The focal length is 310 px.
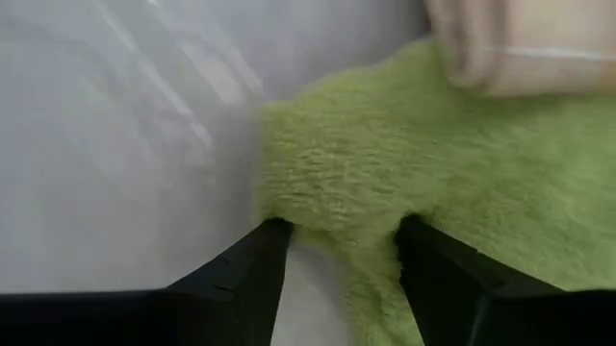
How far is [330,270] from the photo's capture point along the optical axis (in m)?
0.112

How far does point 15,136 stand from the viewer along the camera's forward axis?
102mm

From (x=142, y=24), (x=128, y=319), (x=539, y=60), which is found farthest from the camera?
(x=142, y=24)

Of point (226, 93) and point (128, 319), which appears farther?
point (226, 93)

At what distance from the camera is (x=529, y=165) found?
0.097 m

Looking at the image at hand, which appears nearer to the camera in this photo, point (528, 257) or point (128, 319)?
point (128, 319)

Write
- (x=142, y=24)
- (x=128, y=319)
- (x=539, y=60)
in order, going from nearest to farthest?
(x=128, y=319)
(x=539, y=60)
(x=142, y=24)

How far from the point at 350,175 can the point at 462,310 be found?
0.147 feet

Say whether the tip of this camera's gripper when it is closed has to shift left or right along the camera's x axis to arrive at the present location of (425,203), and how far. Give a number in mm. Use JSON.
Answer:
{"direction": "right", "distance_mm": 25}

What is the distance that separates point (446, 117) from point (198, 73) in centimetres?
7.9

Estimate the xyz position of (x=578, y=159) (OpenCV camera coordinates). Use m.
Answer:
(0.084, -0.005, 0.098)

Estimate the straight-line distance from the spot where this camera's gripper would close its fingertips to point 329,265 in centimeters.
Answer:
1.5

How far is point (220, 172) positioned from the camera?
10.6 cm

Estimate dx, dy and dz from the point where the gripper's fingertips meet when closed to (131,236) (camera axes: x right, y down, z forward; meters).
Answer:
(-0.075, 0.004, 0.000)

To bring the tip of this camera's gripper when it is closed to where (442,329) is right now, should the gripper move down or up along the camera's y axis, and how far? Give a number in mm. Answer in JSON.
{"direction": "down", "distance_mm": 19}

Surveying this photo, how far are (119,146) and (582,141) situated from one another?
0.149 meters

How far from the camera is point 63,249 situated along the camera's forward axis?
111 mm

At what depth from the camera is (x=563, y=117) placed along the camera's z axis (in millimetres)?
94

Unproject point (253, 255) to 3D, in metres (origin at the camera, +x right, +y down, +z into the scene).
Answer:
(-0.014, 0.019, 0.073)

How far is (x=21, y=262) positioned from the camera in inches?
4.35

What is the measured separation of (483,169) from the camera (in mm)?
97

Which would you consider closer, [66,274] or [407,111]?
[407,111]

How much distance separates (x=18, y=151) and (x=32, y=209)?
0.020m

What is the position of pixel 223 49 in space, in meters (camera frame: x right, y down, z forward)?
(-0.029, -0.040, 0.101)

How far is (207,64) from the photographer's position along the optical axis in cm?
10.2

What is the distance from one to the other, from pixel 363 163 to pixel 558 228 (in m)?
0.069

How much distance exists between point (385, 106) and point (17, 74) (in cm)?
11.6
